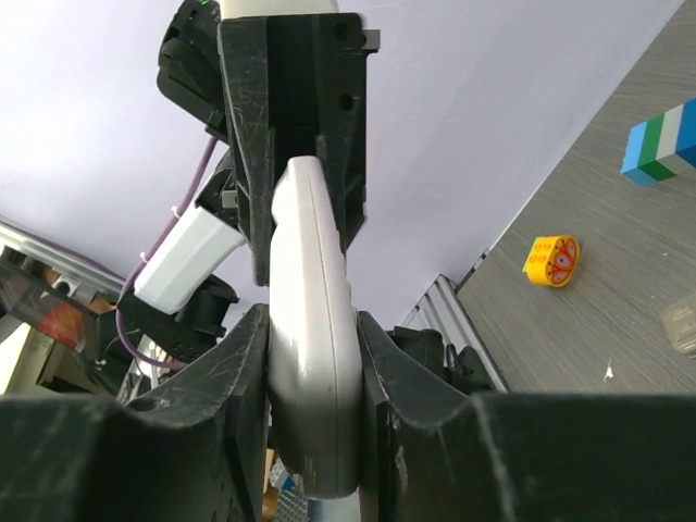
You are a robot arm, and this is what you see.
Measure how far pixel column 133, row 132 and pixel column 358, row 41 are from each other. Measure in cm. about 62 cm
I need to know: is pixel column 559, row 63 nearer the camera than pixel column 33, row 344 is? yes
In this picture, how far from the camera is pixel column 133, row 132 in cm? about 72 cm
